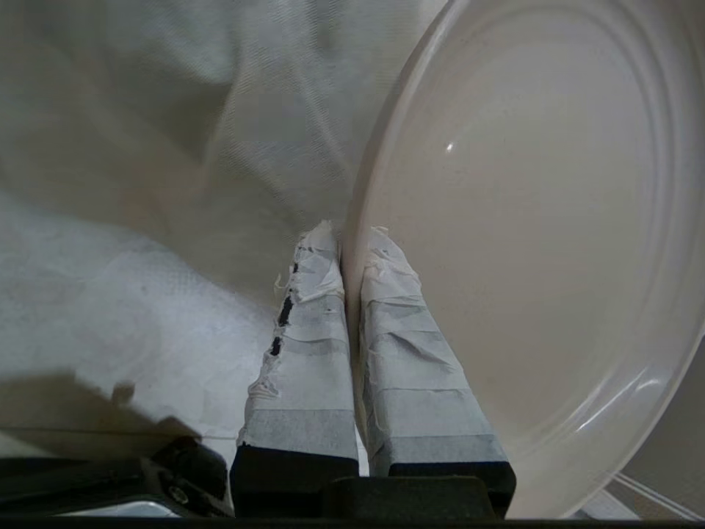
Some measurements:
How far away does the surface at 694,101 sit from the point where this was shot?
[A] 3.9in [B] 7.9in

B

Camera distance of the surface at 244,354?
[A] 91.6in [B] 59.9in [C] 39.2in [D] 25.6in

D

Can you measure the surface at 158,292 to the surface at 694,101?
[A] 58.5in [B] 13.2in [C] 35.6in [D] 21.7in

D

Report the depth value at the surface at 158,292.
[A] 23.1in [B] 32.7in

A

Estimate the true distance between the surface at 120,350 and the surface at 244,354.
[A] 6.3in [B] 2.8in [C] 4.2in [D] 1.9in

A

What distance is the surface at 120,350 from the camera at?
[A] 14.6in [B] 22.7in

B

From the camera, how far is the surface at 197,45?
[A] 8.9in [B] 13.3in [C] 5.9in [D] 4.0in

C

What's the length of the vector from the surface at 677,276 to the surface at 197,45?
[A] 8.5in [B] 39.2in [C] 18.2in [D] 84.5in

A

